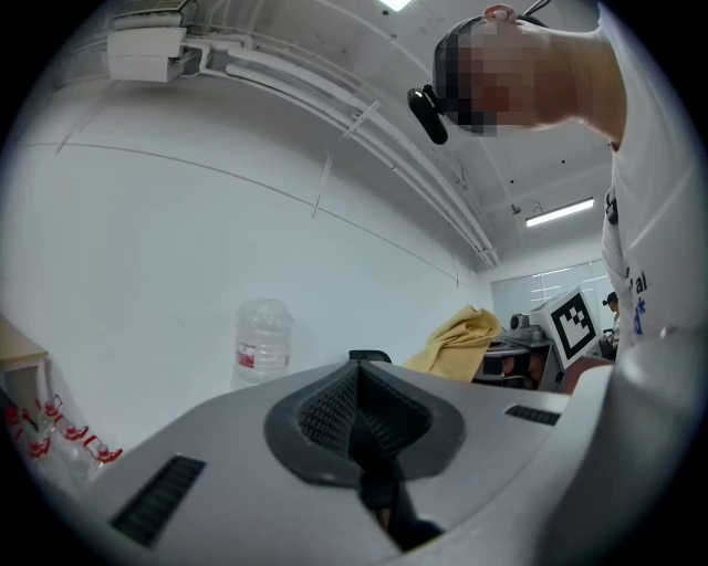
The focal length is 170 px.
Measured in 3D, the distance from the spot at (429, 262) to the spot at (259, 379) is 79 inches.
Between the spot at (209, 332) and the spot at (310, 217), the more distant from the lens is the spot at (310, 217).
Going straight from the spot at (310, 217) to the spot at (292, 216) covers 5 inches.
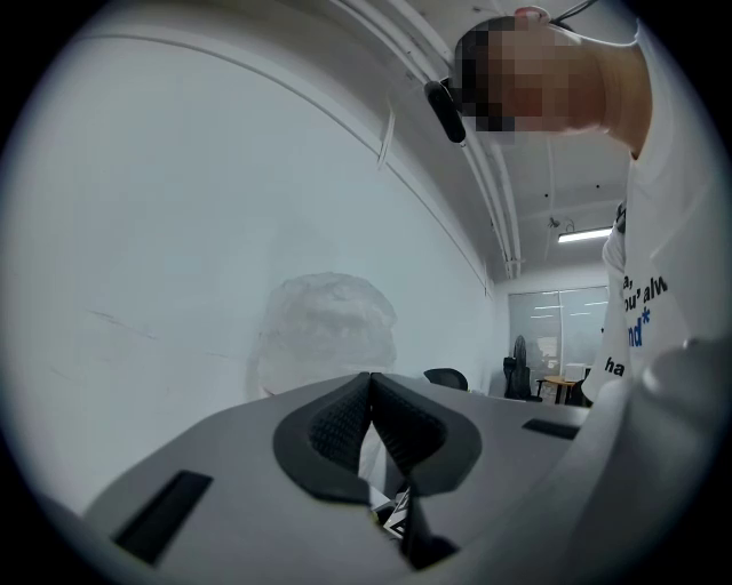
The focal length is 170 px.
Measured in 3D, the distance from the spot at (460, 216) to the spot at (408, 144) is 39 inches.
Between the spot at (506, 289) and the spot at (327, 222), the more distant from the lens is the spot at (506, 289).
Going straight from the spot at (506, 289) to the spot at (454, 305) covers 115 inches.
